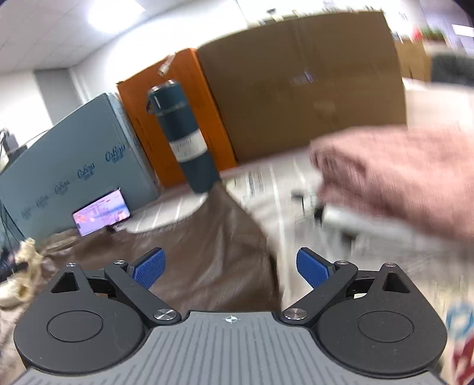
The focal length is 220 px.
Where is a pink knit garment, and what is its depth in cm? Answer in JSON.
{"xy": [415, 175], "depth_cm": 14.4}
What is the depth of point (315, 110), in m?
0.39
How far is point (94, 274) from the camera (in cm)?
7.8
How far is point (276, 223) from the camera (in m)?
0.27
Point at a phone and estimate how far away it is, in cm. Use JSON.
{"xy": [107, 210], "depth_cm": 44.5}
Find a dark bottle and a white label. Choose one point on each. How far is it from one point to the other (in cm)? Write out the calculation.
Dark bottle: pixel (168, 103), depth ≈ 34.0 cm
White label: pixel (191, 146), depth ≈ 38.3 cm
Gap across the image ≈ 7.6 cm
Depth gap = 38.3 - 34.0 = 4.3 cm
Distance = √(gap across the image² + depth gap²) = √(7.6² + 4.3²) = 8.7 cm
